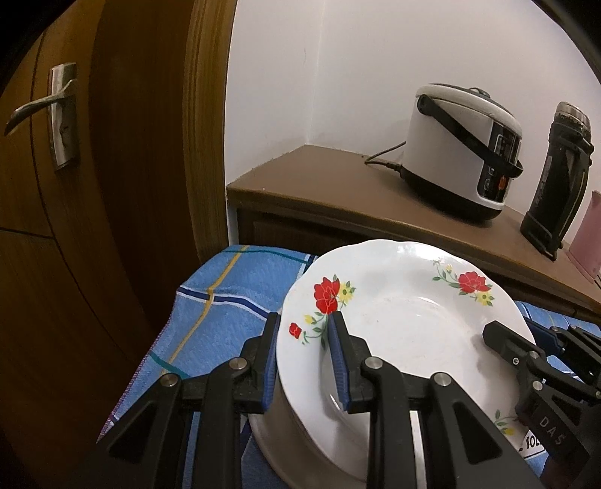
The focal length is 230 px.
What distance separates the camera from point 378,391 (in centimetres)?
6.1

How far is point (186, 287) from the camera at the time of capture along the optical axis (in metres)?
0.205

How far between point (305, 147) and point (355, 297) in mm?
468

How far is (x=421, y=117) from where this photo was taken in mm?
266

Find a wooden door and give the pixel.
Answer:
[93, 188]

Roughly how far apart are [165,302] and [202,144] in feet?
0.838

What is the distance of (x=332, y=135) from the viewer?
0.544 metres

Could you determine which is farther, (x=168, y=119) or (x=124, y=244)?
(x=124, y=244)

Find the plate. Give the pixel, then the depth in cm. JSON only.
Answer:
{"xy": [405, 320], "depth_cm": 14.7}

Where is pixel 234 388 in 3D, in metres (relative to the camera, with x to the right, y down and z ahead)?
(-0.023, 0.043, 0.066)

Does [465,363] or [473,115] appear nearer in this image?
[465,363]

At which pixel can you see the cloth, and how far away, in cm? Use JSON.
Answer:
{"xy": [225, 301], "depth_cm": 18.5}

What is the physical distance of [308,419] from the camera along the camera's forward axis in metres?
0.075

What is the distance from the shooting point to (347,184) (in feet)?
1.077

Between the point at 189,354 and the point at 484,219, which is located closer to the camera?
the point at 189,354

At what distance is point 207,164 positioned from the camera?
20.9 cm

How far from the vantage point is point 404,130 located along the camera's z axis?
0.489 meters

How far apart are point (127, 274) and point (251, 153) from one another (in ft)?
0.955

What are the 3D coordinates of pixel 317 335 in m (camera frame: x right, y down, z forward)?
(0.008, 0.042, 0.120)

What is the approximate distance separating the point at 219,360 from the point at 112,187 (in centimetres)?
26.5
